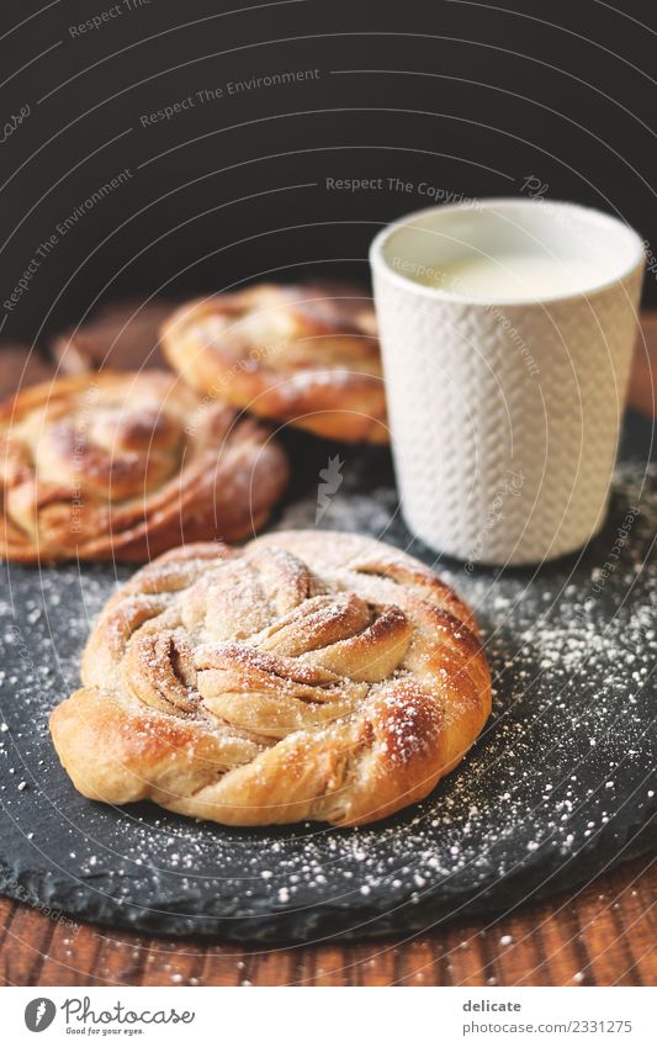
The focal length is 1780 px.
Operator: What would the white rim of cup at column 506, row 206 measure tip to tip, in centimeters? Digits only.
Robot: 7.9
Operator: What would the baked pastry swirl at column 276, row 683 measure tip to tip, in centimeters? Digits only.
Robot: 10.7
Operator: What would the white ceramic cup at column 507, row 376 measure tip to tip, in centimeters? Digits only.
Robot: 10.4
Operator: What would you say the width of the white ceramic cup at column 507, row 376 is, in centimeters? Digits only.
Robot: 6.9
Operator: Give me the direct distance from the white ceramic cup at column 507, row 376 to the baked pastry swirl at column 276, row 683. Use centimeters. Digits only.
Robot: 11.9
Operator: Estimate the distance from the camera to the white ceramic cup at column 507, row 376. Use centimeters. Digits only.
Robot: 49.3
Operator: I'd like the distance from the camera to the baked pastry swirl at column 276, row 683. Use centimeters. Digits only.
Robot: 43.1
